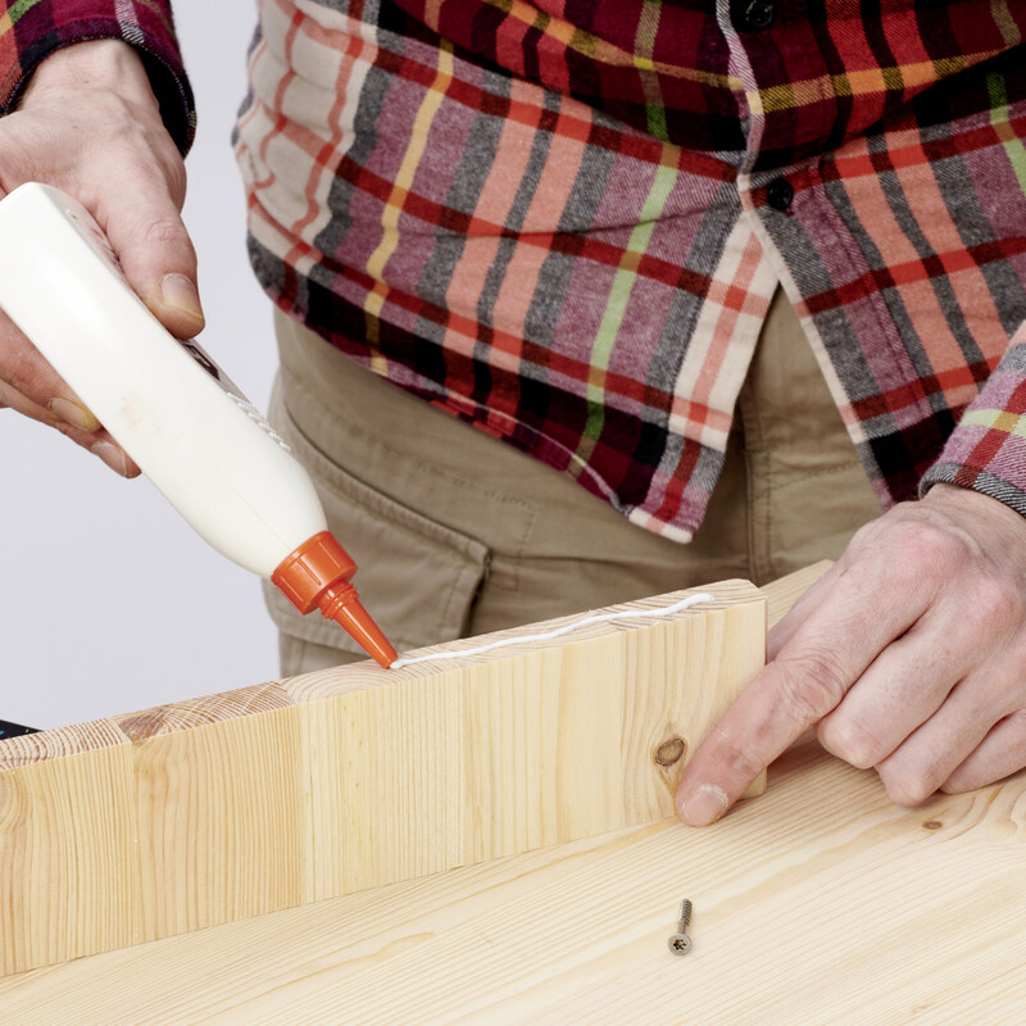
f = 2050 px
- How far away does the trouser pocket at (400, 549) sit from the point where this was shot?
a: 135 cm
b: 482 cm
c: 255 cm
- a
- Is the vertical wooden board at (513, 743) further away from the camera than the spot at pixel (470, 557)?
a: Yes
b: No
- b
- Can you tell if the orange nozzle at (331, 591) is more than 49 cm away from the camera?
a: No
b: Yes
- b
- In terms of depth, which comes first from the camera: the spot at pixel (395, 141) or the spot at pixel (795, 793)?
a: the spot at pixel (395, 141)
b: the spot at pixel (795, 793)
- b
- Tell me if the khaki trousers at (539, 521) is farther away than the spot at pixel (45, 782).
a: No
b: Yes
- b
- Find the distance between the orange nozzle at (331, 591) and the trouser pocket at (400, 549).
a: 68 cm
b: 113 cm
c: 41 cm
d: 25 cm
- c
